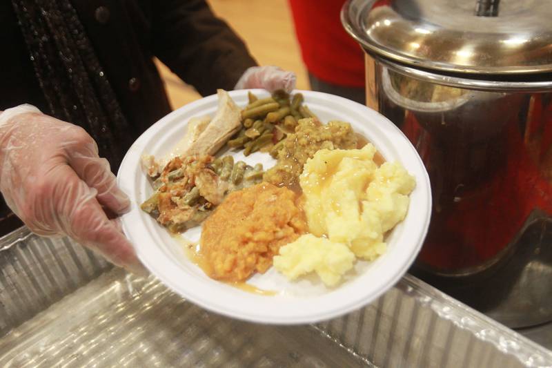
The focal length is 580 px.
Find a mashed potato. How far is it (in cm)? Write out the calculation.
Location: (347, 208)
Edge pixels: (290, 277), (384, 163)
Size in the image = √((384 - 290)² + (277 - 163)²) = 148 px
Real size ≈ 12.0 cm
Distance from the camera = focal length × real size / size in the image = 580 × 12.0 / 148 = 47.0 cm
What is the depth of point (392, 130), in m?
0.532
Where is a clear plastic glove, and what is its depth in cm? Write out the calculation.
Location: (267, 79)
Edge pixels: (239, 79), (296, 79)
Size in the image = 296 - 239 = 57 px
Real size ≈ 6.0 cm
Distance from the camera = focal length × real size / size in the image = 580 × 6.0 / 57 = 61.1 cm
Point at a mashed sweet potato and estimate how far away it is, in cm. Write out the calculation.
Location: (249, 231)
Edge pixels: (205, 268), (294, 194)
Size in the image = √((294 - 205)² + (268 - 194)²) = 116 px
Real size ≈ 9.5 cm
Distance from the camera = focal length × real size / size in the image = 580 × 9.5 / 116 = 47.5 cm
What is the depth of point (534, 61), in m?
0.461
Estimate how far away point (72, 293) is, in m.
0.595
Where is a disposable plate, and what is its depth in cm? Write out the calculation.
Location: (286, 291)
Edge pixels: (123, 222), (426, 228)
Size in the image = √((426 - 123)² + (228 - 222)²) = 303 px
Real size ≈ 23.6 cm
Distance from the camera = focal length × real size / size in the image = 580 × 23.6 / 303 = 45.2 cm
